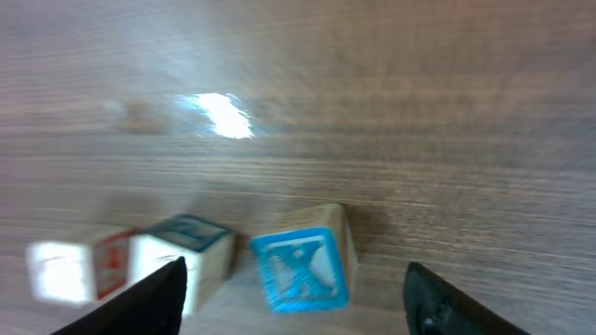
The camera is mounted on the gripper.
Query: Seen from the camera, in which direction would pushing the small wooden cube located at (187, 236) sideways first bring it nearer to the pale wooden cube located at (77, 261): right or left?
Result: left
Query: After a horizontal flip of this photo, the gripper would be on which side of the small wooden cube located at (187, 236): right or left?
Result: left
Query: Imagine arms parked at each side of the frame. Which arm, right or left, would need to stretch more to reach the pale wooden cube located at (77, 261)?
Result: right
